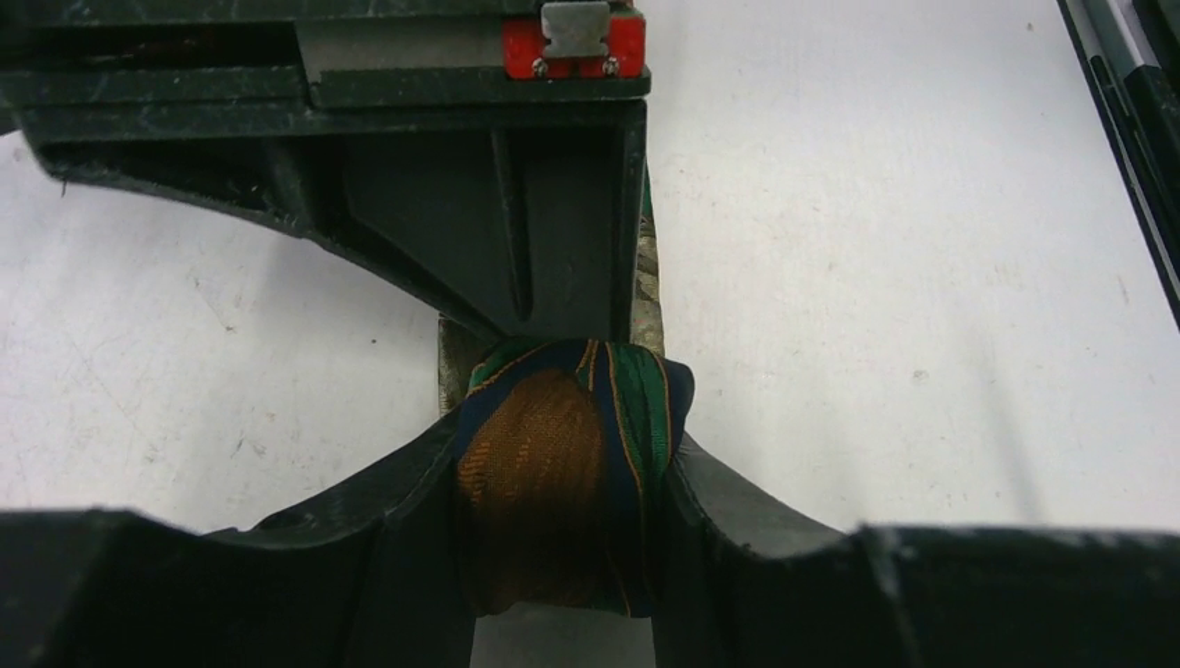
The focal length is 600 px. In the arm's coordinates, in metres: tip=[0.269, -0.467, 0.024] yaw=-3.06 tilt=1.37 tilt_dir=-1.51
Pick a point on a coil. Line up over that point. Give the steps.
Coil: at (564, 466)
Going straight down, the gripper lands at: (566, 409)
Offset right in the image ≈ -0.003 m
Offset up in the image ≈ -0.025 m
Image right, in the arm's axes = (cos(yaw), sin(yaw)) = (cos(-3.06), sin(-3.06)) = (-0.997, -0.082)
Image up, in the arm's axes = (-sin(yaw), cos(yaw)) = (0.082, -0.997)
Move = offset right · image right + offset up · image up = -0.003 · (-0.997, -0.082) + (-0.025) · (0.082, -0.997) = (0.001, 0.025) m
New position = tip + move = (0.269, -0.467) + (0.001, 0.025) = (0.270, -0.442) m
Length of the move = √(0.001² + 0.025²) = 0.025 m
Lined up already (within 0.02 m)? 0.025 ≥ 0.02, so no
